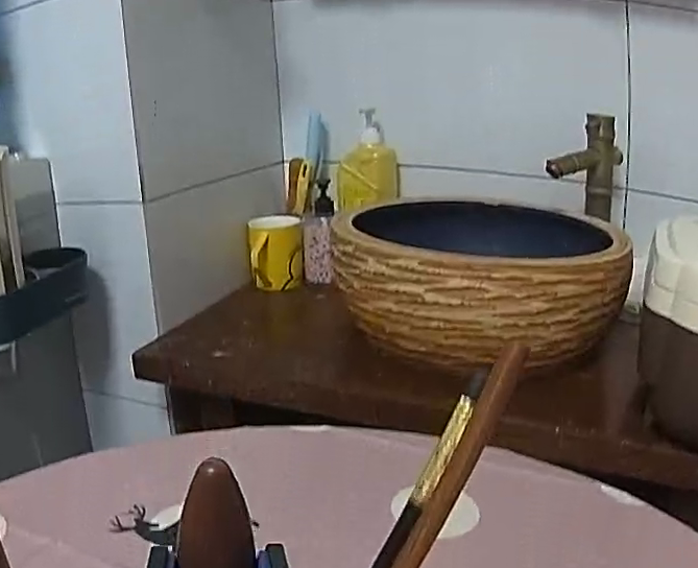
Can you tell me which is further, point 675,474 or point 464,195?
point 464,195

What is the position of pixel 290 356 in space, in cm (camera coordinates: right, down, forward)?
(-7.0, 8.7, 76.7)

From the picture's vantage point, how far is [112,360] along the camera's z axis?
89.5 cm

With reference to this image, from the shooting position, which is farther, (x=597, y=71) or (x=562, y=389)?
(x=597, y=71)

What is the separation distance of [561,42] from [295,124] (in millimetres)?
483

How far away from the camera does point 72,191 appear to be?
828mm

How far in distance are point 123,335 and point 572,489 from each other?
63.8 cm

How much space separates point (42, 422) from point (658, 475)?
0.817 m

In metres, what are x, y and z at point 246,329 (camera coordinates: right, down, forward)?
(-0.137, 0.061, 0.855)

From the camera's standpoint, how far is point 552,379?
2.337 ft

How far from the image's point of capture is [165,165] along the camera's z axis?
0.833 metres

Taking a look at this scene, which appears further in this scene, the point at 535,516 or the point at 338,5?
the point at 338,5

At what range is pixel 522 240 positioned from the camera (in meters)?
0.915

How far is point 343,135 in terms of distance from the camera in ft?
3.591

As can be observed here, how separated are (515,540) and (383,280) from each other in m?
0.321

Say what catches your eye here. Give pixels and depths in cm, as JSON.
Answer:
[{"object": "wooden-handled spoon", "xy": [215, 553], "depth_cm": 11.2}]

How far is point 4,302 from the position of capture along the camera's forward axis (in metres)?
0.657

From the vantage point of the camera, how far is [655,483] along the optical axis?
577 mm
